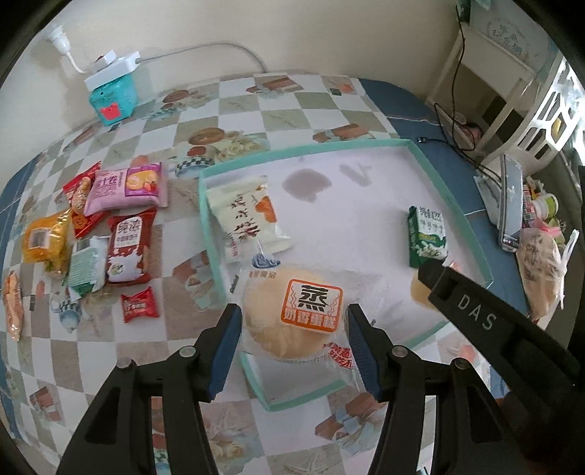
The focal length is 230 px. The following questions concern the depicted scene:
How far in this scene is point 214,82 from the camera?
324mm

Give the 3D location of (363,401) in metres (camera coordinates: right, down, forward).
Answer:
(0.065, 0.137, 0.163)

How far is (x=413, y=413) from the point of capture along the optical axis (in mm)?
43

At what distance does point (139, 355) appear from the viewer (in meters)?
0.158

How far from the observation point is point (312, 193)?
0.239 metres

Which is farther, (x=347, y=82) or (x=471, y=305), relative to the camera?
(x=347, y=82)

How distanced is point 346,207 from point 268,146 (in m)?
0.126

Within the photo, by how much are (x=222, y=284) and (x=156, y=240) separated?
3.79 inches

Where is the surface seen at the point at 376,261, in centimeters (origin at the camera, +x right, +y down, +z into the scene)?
(8.5, 1.1, 21.6)

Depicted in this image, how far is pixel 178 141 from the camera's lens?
0.258 meters

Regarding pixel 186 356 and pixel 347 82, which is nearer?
pixel 186 356

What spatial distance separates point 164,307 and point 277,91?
37.5 centimetres

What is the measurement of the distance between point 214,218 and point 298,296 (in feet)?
0.428

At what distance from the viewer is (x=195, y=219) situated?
21.7 cm

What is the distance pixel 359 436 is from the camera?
14.6 cm

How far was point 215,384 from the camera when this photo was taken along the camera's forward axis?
0.218ft

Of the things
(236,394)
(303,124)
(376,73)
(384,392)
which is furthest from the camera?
(376,73)

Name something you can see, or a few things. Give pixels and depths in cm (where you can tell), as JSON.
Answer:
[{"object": "biscuit pack", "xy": [428, 234], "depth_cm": 20.6}, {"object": "small red candy", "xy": [139, 305], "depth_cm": 16.7}, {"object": "white pack", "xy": [245, 216], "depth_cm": 19.8}, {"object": "teal-rimmed white tray", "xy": [472, 238], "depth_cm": 21.6}, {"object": "power strip", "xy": [113, 71]}, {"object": "wrapped round steamed cake", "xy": [293, 314], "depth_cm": 11.2}]
